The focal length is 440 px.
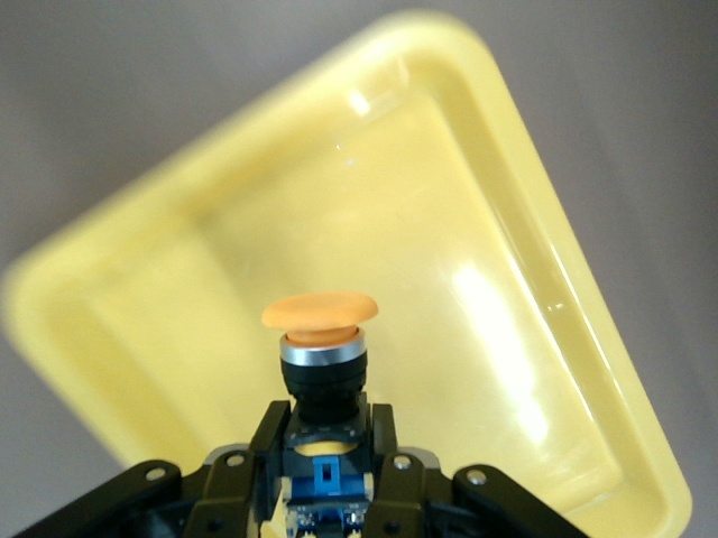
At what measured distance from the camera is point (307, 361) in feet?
0.441

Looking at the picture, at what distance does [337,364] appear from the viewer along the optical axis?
0.136m

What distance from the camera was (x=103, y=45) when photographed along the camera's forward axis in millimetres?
204

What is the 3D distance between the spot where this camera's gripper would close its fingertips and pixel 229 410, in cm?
12.1

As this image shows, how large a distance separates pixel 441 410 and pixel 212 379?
13.8 cm

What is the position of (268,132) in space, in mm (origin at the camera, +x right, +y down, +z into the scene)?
(-42, -62, 194)

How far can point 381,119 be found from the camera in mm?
214

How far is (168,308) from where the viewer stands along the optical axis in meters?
0.241

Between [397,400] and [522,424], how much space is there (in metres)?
0.079

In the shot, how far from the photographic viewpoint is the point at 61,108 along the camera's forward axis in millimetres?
211

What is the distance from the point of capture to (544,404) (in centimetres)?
26.2

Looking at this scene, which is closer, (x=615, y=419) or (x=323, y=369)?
(x=323, y=369)

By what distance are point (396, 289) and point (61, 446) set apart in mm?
229

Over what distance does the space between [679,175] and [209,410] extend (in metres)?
0.293

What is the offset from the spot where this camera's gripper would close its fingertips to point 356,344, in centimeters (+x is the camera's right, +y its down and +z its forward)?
(0.9, -3.6, -2.5)

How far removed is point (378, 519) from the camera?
8.9 centimetres

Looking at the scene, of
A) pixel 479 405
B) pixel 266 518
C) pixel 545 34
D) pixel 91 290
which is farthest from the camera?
pixel 479 405

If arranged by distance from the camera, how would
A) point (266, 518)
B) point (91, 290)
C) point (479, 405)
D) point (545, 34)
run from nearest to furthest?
1. point (266, 518)
2. point (545, 34)
3. point (91, 290)
4. point (479, 405)

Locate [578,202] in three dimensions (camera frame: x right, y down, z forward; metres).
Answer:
(0.115, -0.036, 0.229)

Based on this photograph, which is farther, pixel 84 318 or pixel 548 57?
pixel 84 318

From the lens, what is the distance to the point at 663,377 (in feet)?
0.853

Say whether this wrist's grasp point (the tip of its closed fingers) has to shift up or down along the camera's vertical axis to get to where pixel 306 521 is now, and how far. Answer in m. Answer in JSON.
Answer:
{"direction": "down", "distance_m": 0.020}

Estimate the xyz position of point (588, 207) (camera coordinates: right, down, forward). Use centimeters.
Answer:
(12.1, -3.3, 23.0)

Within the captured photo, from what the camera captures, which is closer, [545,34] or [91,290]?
[545,34]

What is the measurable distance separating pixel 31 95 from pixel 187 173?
0.301 feet

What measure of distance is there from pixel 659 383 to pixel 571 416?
2.20 inches

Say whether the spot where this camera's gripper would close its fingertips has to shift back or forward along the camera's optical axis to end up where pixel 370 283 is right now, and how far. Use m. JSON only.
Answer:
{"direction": "forward", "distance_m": 0.075}
